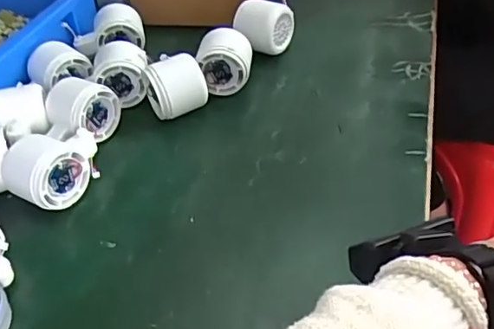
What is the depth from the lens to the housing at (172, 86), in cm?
55.1
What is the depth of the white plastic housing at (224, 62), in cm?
57.1
